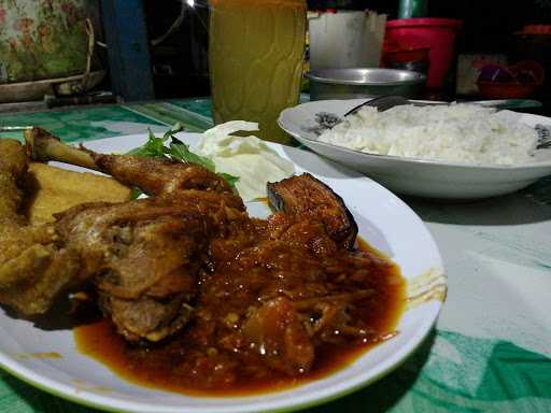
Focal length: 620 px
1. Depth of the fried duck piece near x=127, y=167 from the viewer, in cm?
about 35.1 cm
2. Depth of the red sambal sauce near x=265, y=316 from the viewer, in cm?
about 25.3 cm
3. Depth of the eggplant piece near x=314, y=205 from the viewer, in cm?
about 32.9 cm
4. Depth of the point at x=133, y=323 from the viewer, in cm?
about 24.9 cm
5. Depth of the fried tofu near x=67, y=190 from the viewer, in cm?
about 35.4 cm
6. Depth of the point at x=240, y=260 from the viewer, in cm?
about 29.1 cm
